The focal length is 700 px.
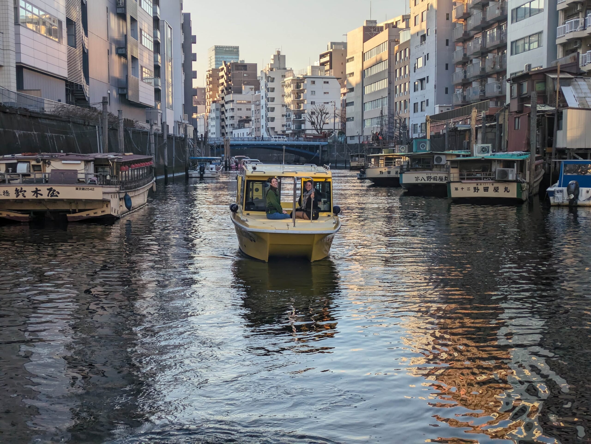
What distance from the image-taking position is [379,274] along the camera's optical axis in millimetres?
18141

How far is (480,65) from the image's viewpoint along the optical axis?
76.1 meters

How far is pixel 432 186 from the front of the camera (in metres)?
49.7

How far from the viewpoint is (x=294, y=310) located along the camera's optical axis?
1389 centimetres

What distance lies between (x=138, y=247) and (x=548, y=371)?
52.1ft

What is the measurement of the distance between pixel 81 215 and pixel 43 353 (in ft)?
60.5

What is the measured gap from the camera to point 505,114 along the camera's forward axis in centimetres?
5775

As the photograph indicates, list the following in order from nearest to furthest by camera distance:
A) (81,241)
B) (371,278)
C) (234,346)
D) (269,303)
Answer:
(234,346), (269,303), (371,278), (81,241)

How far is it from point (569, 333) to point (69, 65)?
49.0m

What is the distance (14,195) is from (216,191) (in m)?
30.3

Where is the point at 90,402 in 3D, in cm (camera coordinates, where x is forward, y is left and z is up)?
(859, 252, -222)

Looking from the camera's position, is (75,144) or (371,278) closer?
(371,278)

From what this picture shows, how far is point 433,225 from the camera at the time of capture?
29.9 meters

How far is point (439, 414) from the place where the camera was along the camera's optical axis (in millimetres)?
8320

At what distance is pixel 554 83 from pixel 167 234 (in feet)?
119

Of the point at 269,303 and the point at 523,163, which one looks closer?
the point at 269,303

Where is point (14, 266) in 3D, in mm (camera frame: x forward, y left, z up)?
(18875, 7576, -1194)

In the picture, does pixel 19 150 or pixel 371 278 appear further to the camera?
pixel 19 150

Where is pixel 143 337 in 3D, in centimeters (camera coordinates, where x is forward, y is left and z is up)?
(1171, 255, -194)

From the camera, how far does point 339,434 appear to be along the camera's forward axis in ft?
25.4

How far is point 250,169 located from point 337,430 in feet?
41.6

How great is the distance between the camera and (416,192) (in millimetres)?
50844

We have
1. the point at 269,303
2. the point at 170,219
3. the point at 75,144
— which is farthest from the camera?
the point at 75,144
